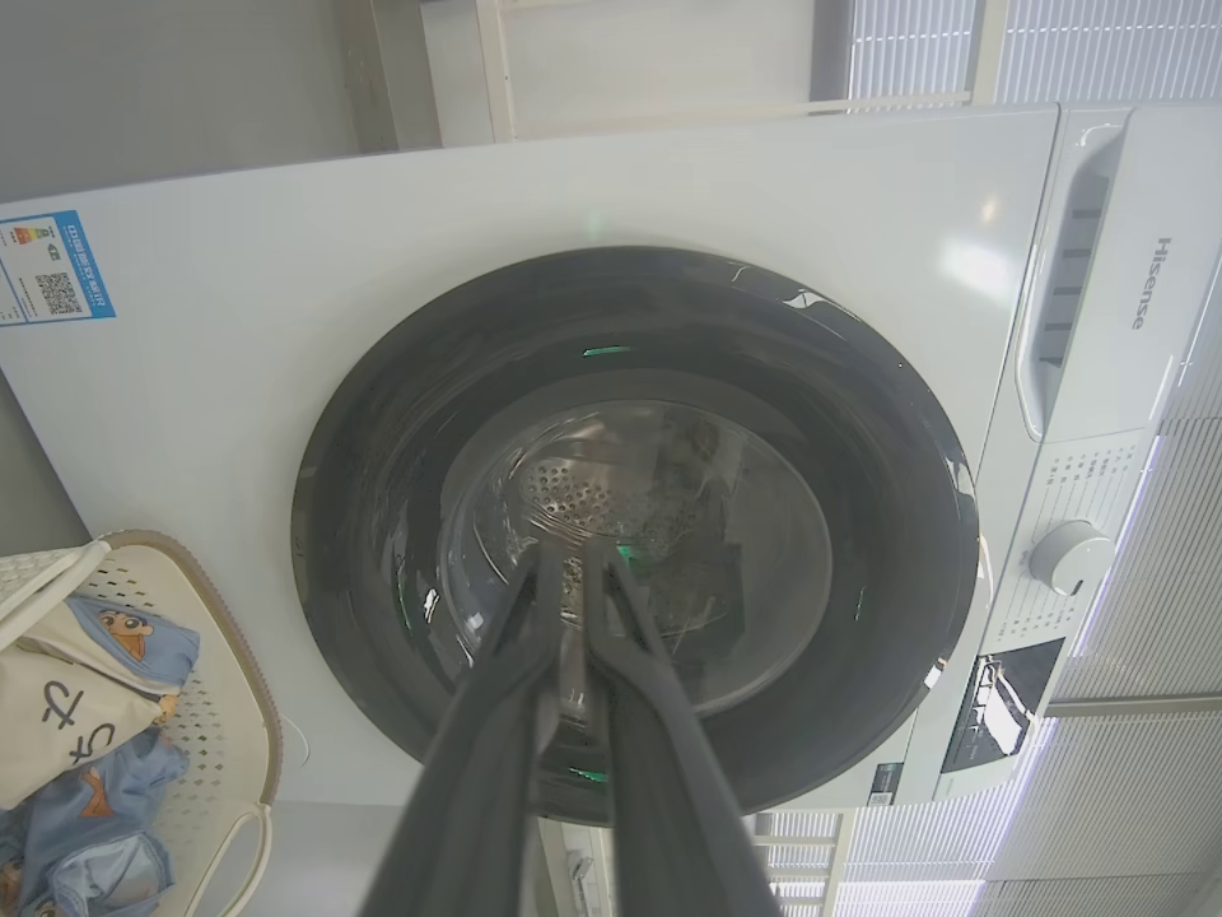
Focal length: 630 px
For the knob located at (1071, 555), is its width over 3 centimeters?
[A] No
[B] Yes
B
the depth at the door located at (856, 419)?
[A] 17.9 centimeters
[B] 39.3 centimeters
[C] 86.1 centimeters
B
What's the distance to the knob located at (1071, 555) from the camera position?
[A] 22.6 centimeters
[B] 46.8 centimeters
B
